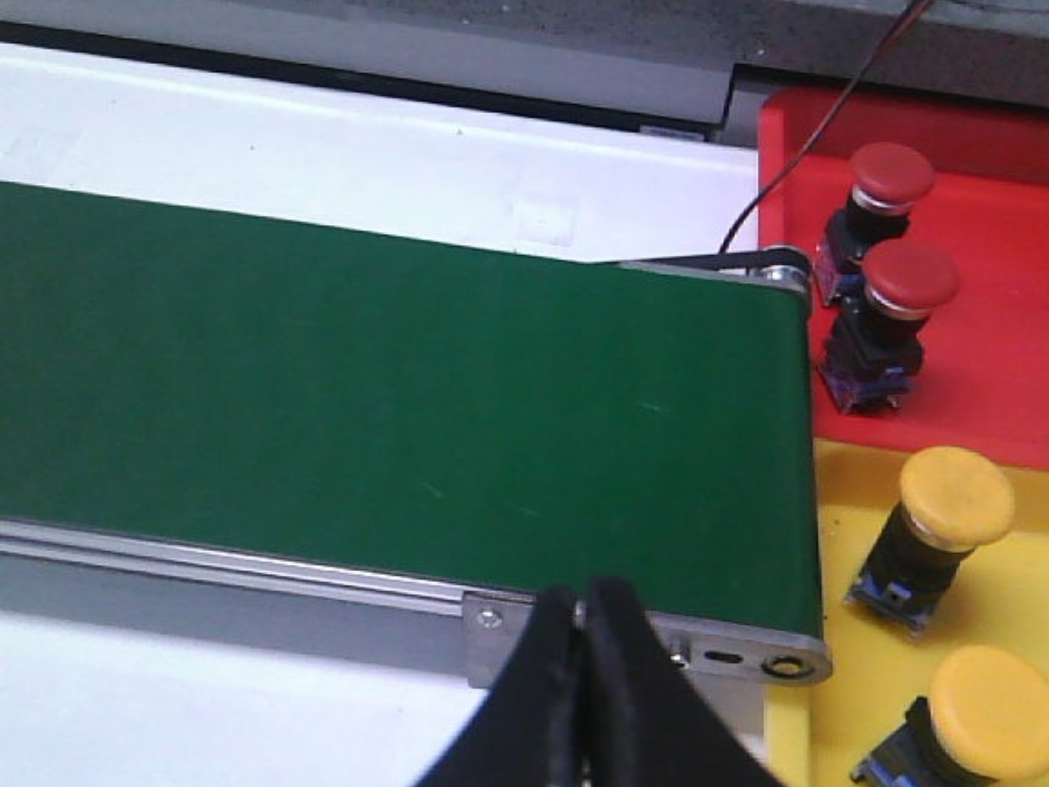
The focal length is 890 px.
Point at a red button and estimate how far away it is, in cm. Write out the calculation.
Location: (895, 175)
Opposite edges: (853, 173), (933, 173)
Apparent size = 933 - 853 = 80 px
True size ≈ 3.5 cm
Distance = focal length × true size / apparent size = 890 × 3.5 / 80 = 38.9 cm
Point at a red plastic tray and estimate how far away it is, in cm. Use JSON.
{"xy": [1040, 377], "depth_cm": 43.5}
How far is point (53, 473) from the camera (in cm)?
28.6
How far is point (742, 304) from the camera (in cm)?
35.4
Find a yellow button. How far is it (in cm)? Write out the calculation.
Location: (1000, 717)
Opposite edges: (998, 649), (998, 778)
Apparent size = 778 - 649 = 129 px
True size ≈ 3.6 cm
Distance = focal length × true size / apparent size = 890 × 3.6 / 129 = 24.8 cm
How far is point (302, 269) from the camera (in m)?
0.349
